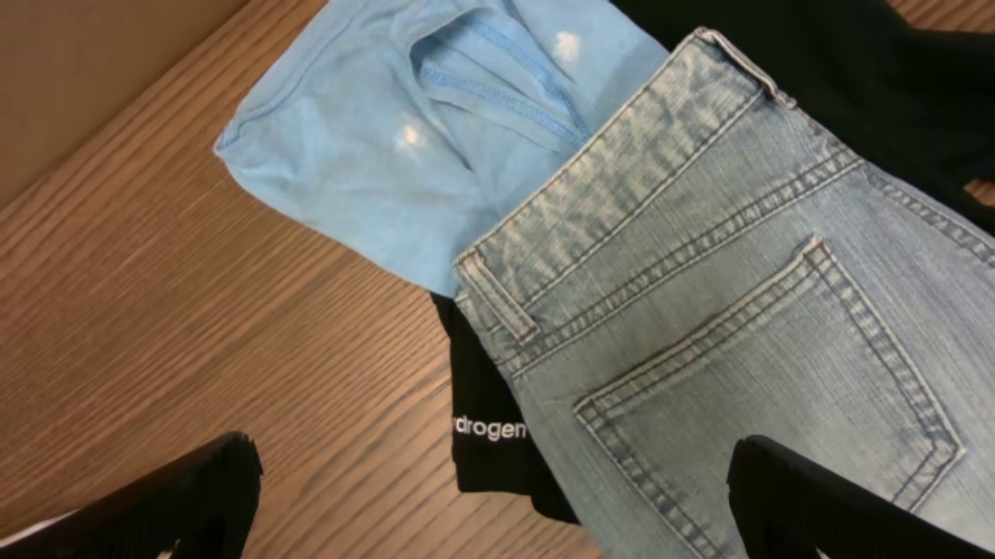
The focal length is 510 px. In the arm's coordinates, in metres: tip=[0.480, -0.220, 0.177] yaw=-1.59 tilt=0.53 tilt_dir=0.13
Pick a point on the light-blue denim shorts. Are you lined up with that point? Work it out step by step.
Light-blue denim shorts: pixel (747, 280)
Spot straight below the gripper: (520, 377)
Error right in the image ≈ 0.100 m
Error up in the image ≈ 0.046 m
Image right, in the arm's axes = (cos(yaw), sin(yaw)) = (cos(-1.59), sin(-1.59)) = (-0.019, -1.000)
Image up, in the arm's axes = (-sin(yaw), cos(yaw)) = (1.000, -0.019)
Move = error right × image right + error up × image up = 0.100 × (-0.019, -1.000) + 0.046 × (1.000, -0.019) = (0.044, -0.101) m
Target = tip + move = (0.480, -0.220) + (0.044, -0.101) = (0.524, -0.321) m
Distance to move = √(0.044² + (-0.101)²) = 0.110 m
Lined up (within 0.02 m)? 0.110 ≥ 0.02, so no
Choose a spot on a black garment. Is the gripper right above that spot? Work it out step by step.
Black garment: pixel (487, 407)
Spot straight below the gripper: (520, 377)
Error right in the image ≈ -0.018 m
Error up in the image ≈ -0.017 m
Image right, in the arm's axes = (cos(yaw), sin(yaw)) = (cos(-1.59), sin(-1.59)) = (-0.019, -1.000)
Image up, in the arm's axes = (-sin(yaw), cos(yaw)) = (1.000, -0.019)
Move = error right × image right + error up × image up = -0.018 × (-0.019, -1.000) + (-0.017) × (1.000, -0.019) = (-0.017, 0.018) m
Target = tip + move = (0.480, -0.220) + (-0.017, 0.018) = (0.463, -0.202) m
Distance to move = √((-0.017)² + 0.018²) = 0.025 m
Lined up (within 0.02 m)? 0.025 ≥ 0.02, so no
